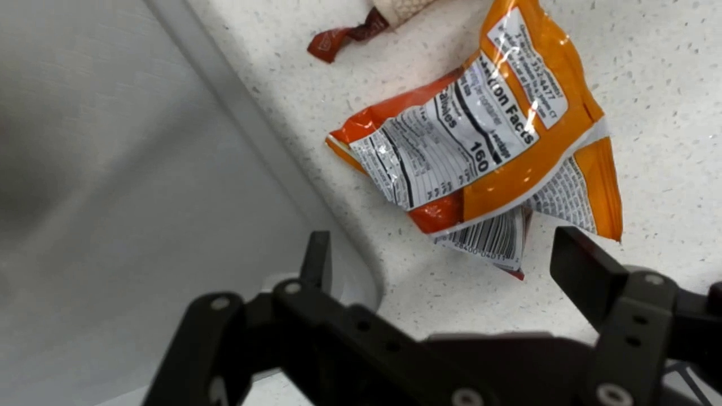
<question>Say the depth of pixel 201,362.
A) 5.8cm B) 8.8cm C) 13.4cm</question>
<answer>B</answer>
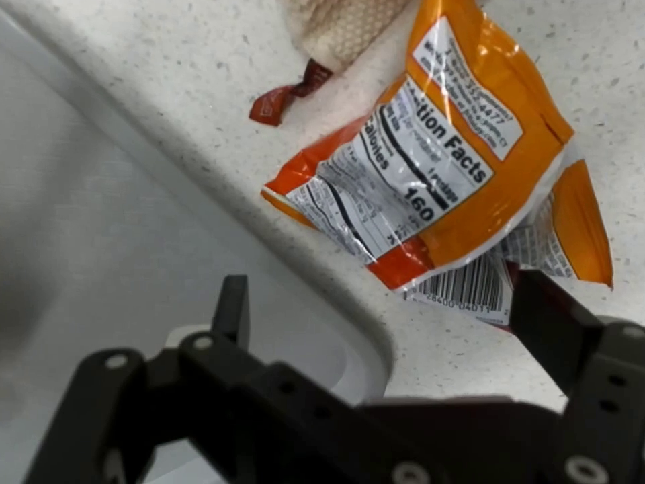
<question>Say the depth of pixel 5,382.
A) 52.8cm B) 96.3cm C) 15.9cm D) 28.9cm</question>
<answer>D</answer>
